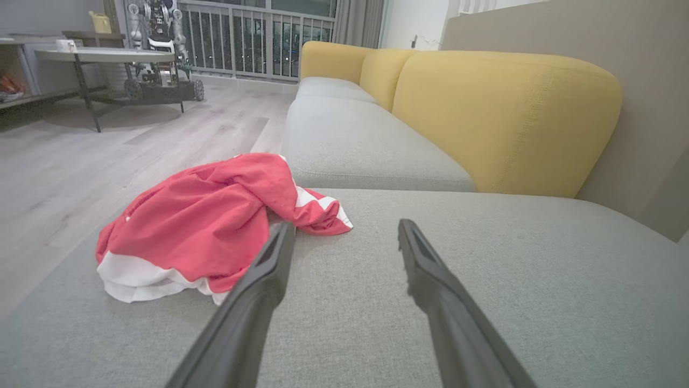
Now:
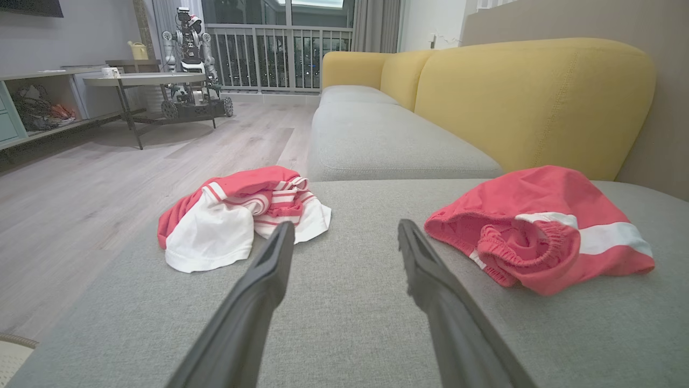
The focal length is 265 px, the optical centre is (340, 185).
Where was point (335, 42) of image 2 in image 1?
[316, 31]
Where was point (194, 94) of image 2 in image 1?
[161, 74]
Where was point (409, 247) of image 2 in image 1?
on the gripper
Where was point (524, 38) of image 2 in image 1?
[502, 48]
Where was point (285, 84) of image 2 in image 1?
[262, 70]
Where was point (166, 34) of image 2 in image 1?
[133, 7]
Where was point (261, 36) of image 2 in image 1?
[238, 17]
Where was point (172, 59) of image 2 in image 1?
[138, 35]
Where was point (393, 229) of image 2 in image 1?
[360, 252]
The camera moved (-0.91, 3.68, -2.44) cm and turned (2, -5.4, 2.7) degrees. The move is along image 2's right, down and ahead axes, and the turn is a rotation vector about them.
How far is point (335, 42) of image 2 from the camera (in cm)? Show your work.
Match in image 1: (316, 31)
Lens distortion: small
Without the rotation = (316, 31) rotated by (-2, 5.4, -2.7) degrees = (334, 45)
Shift in y = 45 - 42 = 3 px, too small to triangulate
Depth ≈ 337.8 cm
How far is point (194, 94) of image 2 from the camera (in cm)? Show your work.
Match in image 1: (161, 74)
Lens distortion: small
Without the rotation = (161, 74) rotated by (-2, 5.4, -2.7) degrees = (193, 98)
Shift in y = 98 - 94 = 4 px, too small to triangulate
Depth ≈ 257.4 cm
